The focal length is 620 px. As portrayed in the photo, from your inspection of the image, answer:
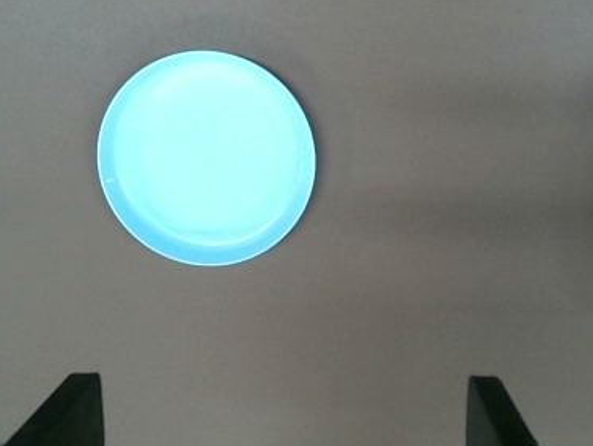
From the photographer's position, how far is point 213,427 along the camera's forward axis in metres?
0.623

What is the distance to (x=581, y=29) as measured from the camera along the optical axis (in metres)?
0.499

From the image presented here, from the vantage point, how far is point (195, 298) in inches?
23.02

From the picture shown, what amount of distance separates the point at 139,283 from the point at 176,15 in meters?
0.244

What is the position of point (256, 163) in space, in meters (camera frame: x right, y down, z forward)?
(-0.034, -0.052, 0.540)

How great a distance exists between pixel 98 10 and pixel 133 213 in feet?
0.578

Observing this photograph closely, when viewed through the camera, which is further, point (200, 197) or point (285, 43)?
point (200, 197)

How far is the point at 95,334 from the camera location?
60.0 cm

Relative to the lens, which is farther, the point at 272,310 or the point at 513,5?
the point at 272,310

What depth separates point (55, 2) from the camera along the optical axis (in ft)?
1.688

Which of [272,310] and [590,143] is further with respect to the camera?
[272,310]

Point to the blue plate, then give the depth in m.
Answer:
[206, 159], 0.541 m

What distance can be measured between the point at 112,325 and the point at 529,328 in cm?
39.1

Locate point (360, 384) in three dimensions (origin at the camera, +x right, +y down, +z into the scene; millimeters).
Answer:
(62, 153, 602)

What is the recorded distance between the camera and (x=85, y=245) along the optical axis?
575 mm

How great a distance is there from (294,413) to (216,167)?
0.252 meters

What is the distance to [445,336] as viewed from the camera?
584 millimetres

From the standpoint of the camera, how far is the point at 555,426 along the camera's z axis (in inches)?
23.84
